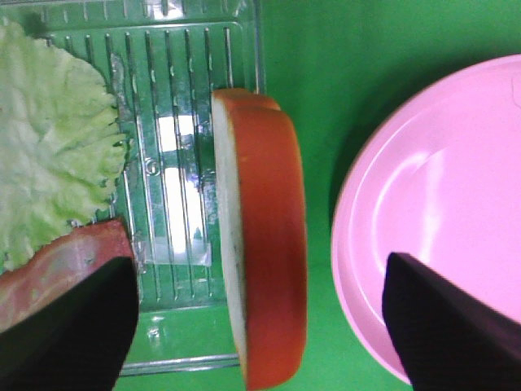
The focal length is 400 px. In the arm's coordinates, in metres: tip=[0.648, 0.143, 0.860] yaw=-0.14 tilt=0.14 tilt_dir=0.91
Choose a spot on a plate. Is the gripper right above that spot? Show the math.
Plate: at (431, 191)
Going straight down, the gripper lands at: (258, 283)
Gap right in the picture ≈ 0.116 m
Gap up in the picture ≈ -0.006 m, ignoring height (the point only appears above the landing spot because of the viewpoint)
Picture right, in the arm's axes = (cos(yaw), sin(yaw)) = (cos(-0.14), sin(-0.14)) = (0.990, -0.140)
Picture up, in the arm's axes = (-sin(yaw), cos(yaw)) = (0.140, 0.990)
Move = gap right · picture right + gap up · picture up = 0.116 · (0.990, -0.140) + (-0.006) · (0.140, 0.990) = (0.114, -0.022) m
Goal = tip + move = (0.648, 0.143) + (0.114, -0.022) = (0.762, 0.121) m
Length of the move = √(0.114² + (-0.022)²) = 0.116 m
Lined up (within 0.02 m)? 0.116 ≥ 0.02, so no
